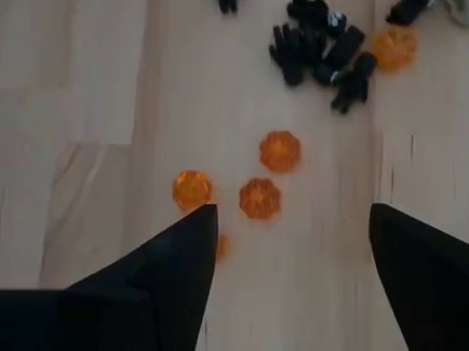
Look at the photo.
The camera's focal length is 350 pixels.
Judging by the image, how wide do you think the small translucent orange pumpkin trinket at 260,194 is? 2.1 centimeters
